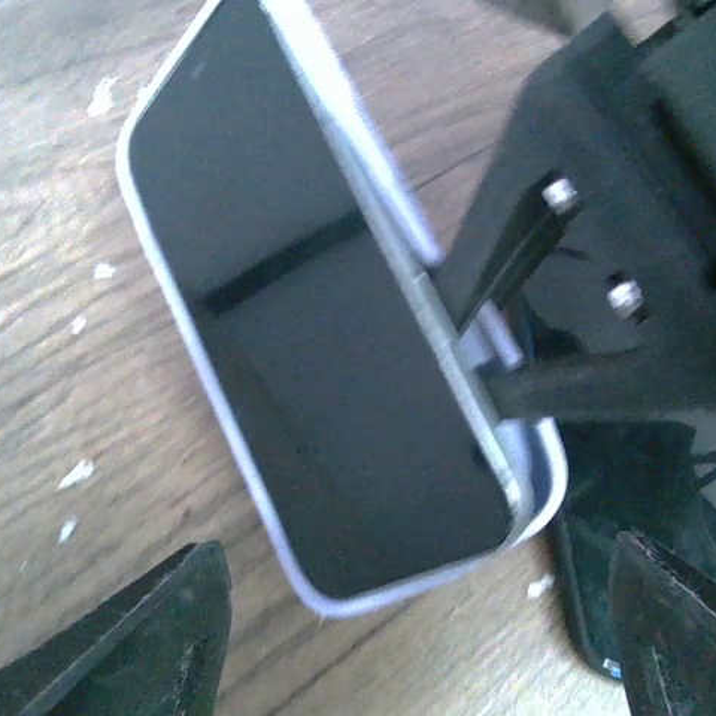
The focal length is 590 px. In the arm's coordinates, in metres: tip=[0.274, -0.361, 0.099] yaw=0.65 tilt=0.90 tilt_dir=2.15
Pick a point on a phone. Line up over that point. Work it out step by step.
Phone: at (288, 245)
Where the gripper would land: (405, 597)
Gap right in the picture ~ -0.028 m
Gap up in the picture ~ 0.077 m
Picture right, in the arm's axes = (cos(yaw), sin(yaw)) = (cos(0.65), sin(0.65)) = (0.796, 0.605)
Picture up, in the arm's axes = (-sin(yaw), cos(yaw)) = (-0.605, 0.796)
Move = gap right * picture right + gap up * picture up = -0.028 * (0.796, 0.605) + 0.077 * (-0.605, 0.796) = (-0.069, 0.044) m
Target = tip + move = (0.274, -0.361) + (-0.069, 0.044) = (0.205, -0.317) m
Distance to move = sqrt((-0.069)**2 + 0.044**2) = 0.082 m
Lined up to begin with (within 0.02 m)? 0.082 >= 0.02, so no
